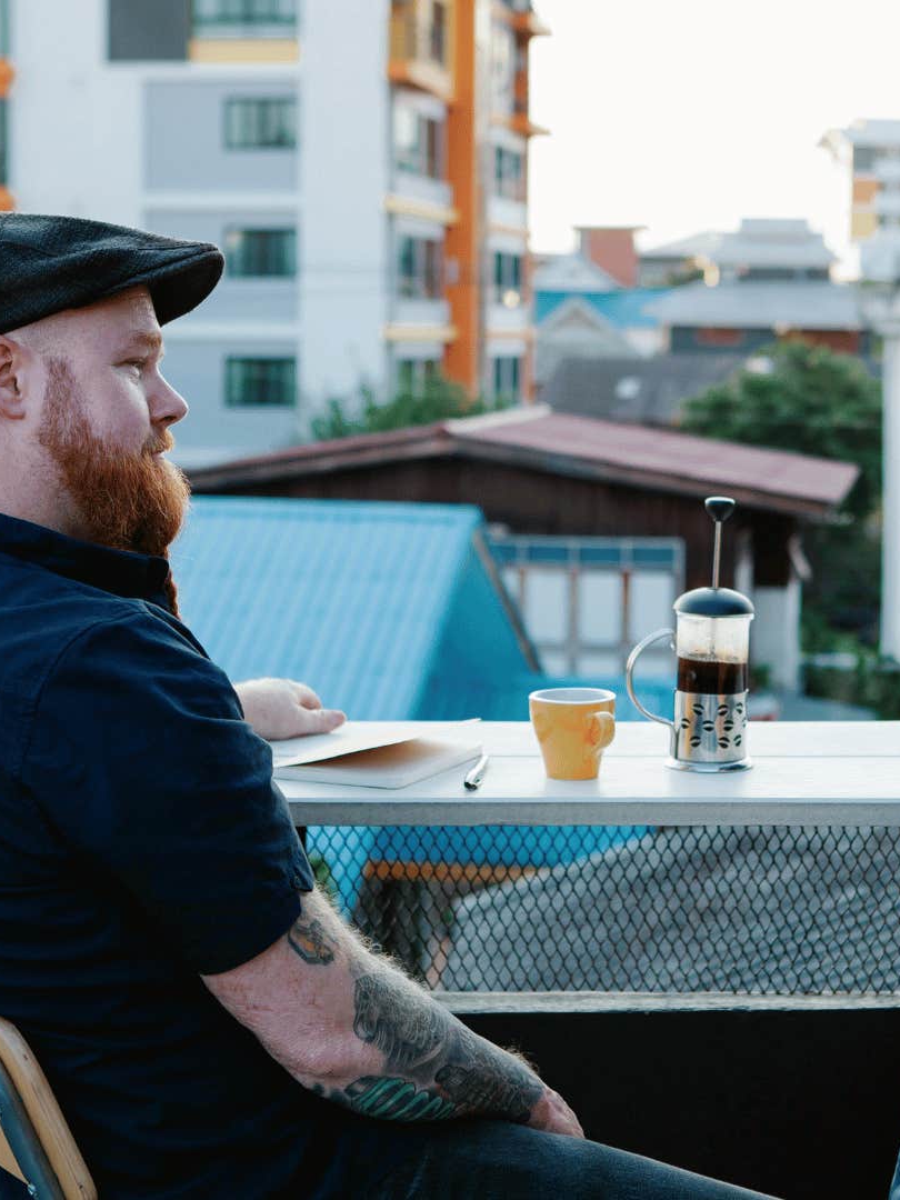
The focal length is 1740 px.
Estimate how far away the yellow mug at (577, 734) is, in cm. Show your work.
Edge pixels: (573, 687), (573, 780)
True size ≈ 10.9 cm
Size in pixels = 780 − 687 = 93 px
Depth = focal length × true size ÷ size in pixels = 1740 × 10.9 ÷ 93 = 203.9 cm
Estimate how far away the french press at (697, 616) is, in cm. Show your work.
Edge pixels: (708, 496), (697, 772)
True size ≈ 33.2 cm
Size in pixels = √((708 − 697)² + (772 − 496)²) = 276 px
Depth = focal length × true size ÷ size in pixels = 1740 × 33.2 ÷ 276 = 209.3 cm
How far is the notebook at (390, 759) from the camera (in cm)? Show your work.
Edge pixels: (272, 747), (481, 756)
True size ≈ 24.2 cm
Size in pixels = √((481 − 272)² + (756 − 747)²) = 209 px
Depth = focal length × true size ÷ size in pixels = 1740 × 24.2 ÷ 209 = 201.5 cm
